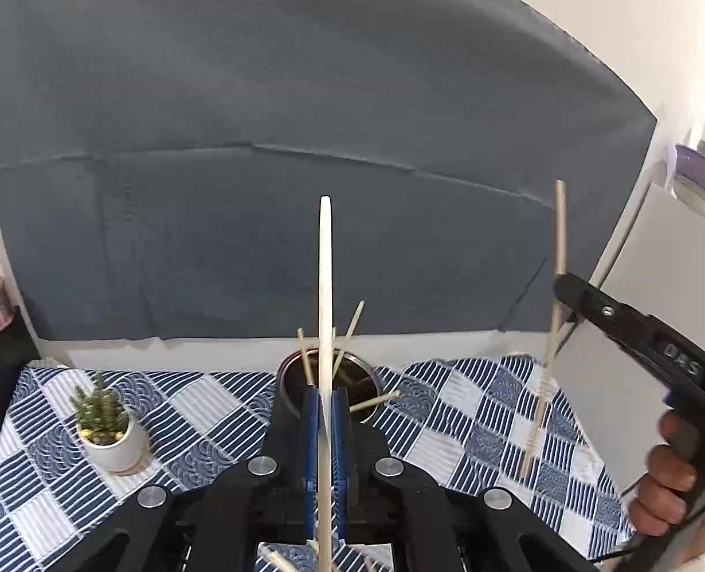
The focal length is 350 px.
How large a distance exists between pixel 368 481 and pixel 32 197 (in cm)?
50.0

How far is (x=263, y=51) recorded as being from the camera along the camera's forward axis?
0.313m

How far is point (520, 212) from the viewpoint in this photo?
0.549m

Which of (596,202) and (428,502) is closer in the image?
(428,502)

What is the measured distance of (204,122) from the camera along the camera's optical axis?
0.340m

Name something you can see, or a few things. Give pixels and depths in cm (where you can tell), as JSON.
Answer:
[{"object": "small potted plant", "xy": [107, 430], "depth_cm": 28.8}, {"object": "metal holder cup", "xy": [290, 382], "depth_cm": 33.7}, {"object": "blue checked tablecloth", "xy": [219, 413], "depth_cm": 43.0}, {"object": "grey backdrop", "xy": [265, 167], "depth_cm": 39.3}, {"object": "white board", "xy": [655, 293]}, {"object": "pale chopstick", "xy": [325, 293], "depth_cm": 13.7}]

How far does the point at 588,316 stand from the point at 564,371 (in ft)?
2.857

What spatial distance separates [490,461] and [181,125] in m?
0.621

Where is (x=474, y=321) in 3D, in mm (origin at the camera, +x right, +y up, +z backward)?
(251, -69, -690)

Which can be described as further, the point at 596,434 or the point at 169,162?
the point at 596,434

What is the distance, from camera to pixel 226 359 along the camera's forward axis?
55.9cm

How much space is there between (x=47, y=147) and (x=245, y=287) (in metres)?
0.344

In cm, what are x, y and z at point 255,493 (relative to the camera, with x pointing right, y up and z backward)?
(-2.0, -4.3, -6.2)

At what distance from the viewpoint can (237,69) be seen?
316 millimetres

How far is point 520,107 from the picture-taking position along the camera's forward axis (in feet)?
1.411

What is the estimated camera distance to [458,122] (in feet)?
1.396

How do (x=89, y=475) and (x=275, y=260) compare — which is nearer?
(x=89, y=475)

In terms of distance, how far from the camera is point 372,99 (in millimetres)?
380
